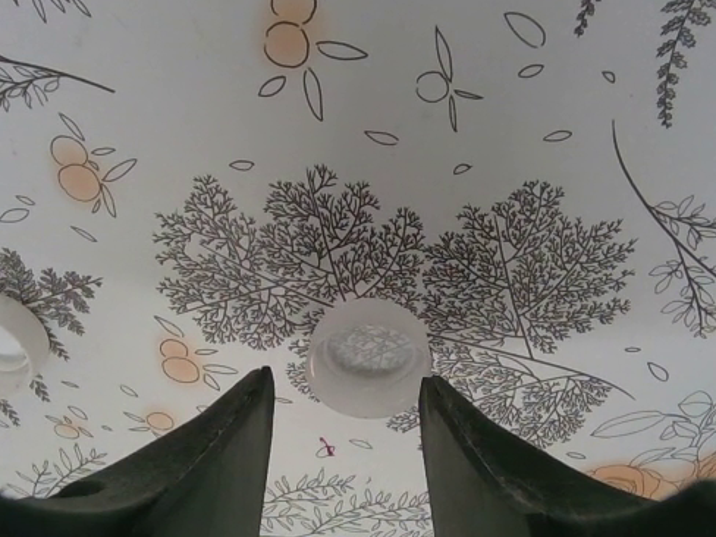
Query: Camera-wise, the table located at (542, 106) or the bottle cap, which is closer?
Result: the table
Query: I'd like to know the width of the bottle cap. (in inches)
Result: about 1.3 inches
Query: What's the spatial distance between the bottle cap located at (370, 355) and the table, in inches?
Result: about 3.0 inches
